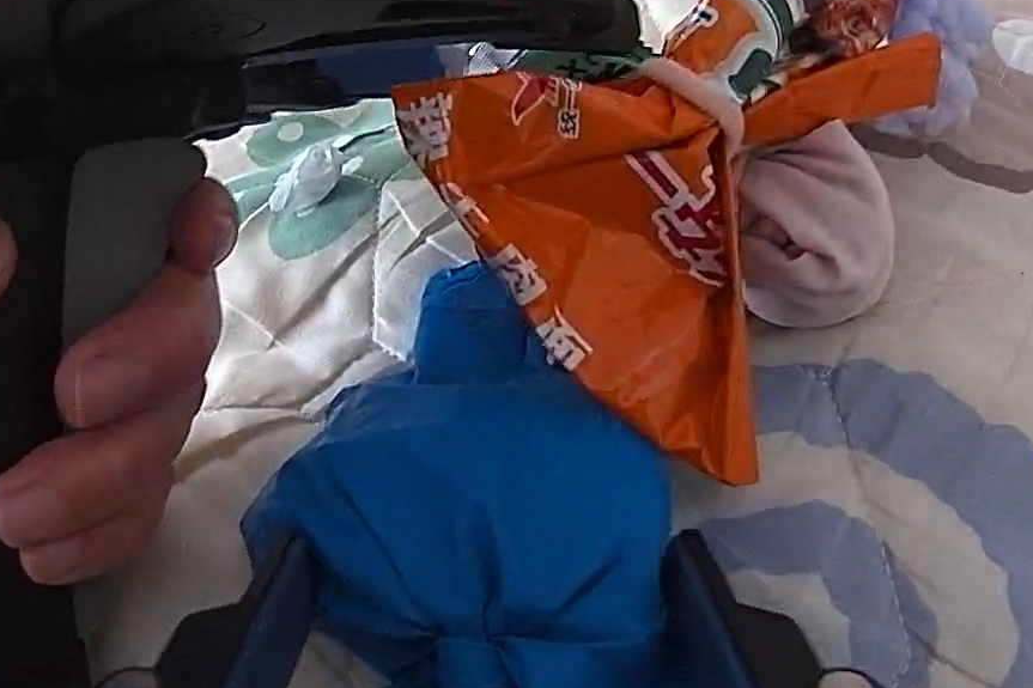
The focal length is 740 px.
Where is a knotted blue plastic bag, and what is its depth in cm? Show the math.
Pixel: (484, 517)
Opposite edges: (319, 584), (669, 525)
Size in pixels = sqrt((669 - 319)**2 + (584 - 525)**2) = 355 px
Actual size ~ 5.5 cm
Depth = focal length * actual size / size in pixels = 740 * 5.5 / 355 = 11.5 cm
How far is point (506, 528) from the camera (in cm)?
10.4
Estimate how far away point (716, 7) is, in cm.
11.2
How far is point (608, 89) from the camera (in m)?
0.112
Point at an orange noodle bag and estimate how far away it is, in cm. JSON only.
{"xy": [596, 198], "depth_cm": 11.5}
